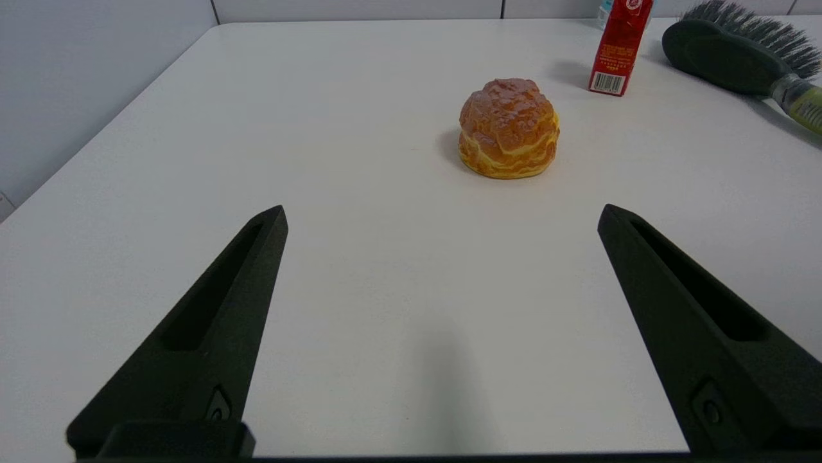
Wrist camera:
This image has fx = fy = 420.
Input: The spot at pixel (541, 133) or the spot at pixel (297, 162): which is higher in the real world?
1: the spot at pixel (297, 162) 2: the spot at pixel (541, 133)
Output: 2
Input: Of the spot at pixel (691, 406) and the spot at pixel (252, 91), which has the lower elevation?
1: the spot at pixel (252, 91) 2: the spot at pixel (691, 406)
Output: 1
